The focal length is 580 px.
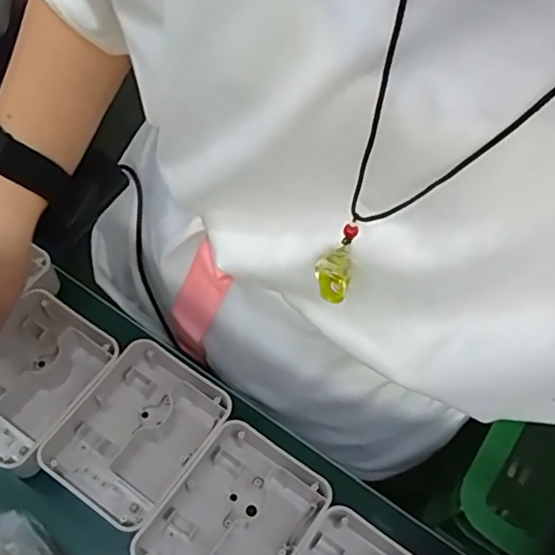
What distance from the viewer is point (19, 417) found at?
444mm

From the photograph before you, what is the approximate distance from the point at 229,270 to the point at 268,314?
0.131 feet

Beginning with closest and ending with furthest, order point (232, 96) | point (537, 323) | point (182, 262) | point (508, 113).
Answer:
point (508, 113) → point (537, 323) → point (232, 96) → point (182, 262)

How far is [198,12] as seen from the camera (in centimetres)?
21.6

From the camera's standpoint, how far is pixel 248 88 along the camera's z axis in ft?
0.743

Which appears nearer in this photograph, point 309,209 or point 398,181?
point 398,181

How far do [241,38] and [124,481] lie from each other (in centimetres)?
33.4

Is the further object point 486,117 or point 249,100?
point 249,100

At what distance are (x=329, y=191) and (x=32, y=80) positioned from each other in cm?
21.2

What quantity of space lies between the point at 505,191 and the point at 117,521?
1.085 ft

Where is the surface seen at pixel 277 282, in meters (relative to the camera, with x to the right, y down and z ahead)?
(-0.001, 0.004, 0.309)

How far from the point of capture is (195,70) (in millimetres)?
236

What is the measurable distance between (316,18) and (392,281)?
4.11 inches

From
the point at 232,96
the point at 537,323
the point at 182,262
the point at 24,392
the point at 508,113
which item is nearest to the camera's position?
the point at 508,113

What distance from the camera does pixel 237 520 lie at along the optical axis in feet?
1.373

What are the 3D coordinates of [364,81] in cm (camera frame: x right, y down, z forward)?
(2.6, -6.0, 19.8)

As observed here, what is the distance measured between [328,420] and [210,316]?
4.49 inches

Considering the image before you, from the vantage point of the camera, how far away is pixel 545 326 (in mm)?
211

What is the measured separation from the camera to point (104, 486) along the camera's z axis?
0.422 metres

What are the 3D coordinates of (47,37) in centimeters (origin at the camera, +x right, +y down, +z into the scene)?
(-13.5, -13.7, 35.5)

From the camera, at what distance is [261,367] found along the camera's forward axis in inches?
15.69

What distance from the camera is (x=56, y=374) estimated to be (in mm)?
466

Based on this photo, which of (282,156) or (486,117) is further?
(282,156)
